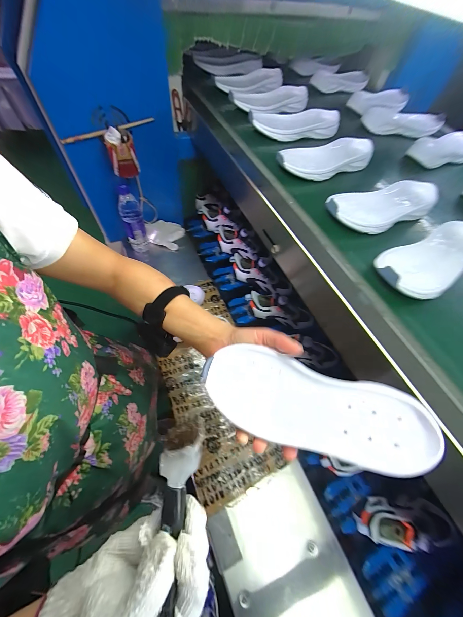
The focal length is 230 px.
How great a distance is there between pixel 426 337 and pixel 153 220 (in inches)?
32.43

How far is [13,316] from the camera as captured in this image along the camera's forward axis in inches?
6.99

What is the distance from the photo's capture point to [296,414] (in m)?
0.241

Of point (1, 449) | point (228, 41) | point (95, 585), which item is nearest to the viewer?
point (1, 449)

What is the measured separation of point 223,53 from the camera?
694mm

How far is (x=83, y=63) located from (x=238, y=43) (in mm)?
634

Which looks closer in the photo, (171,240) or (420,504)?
(420,504)

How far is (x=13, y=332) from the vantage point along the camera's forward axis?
0.568ft

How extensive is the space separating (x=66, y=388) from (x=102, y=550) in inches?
5.82

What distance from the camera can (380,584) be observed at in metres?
0.472

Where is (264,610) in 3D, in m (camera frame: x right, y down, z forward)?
(0.111, 1.008, 0.770)

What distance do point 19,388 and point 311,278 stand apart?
2.275ft

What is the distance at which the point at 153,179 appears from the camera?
81.6 cm

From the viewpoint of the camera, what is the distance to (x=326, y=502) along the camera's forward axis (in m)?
0.542

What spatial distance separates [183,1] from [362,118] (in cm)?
49.1

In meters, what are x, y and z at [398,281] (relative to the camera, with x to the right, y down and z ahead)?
(0.222, -0.036, 0.306)

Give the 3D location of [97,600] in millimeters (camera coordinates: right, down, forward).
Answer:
(-100, 218, 173)

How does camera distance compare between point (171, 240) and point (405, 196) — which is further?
point (171, 240)

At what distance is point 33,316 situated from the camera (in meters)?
0.199

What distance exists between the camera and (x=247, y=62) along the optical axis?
68.2cm

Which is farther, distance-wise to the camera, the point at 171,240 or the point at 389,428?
the point at 171,240

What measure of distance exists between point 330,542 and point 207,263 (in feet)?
3.578

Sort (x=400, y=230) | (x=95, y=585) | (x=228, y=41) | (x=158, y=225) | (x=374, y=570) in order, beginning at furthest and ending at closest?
(x=158, y=225) → (x=228, y=41) → (x=374, y=570) → (x=400, y=230) → (x=95, y=585)
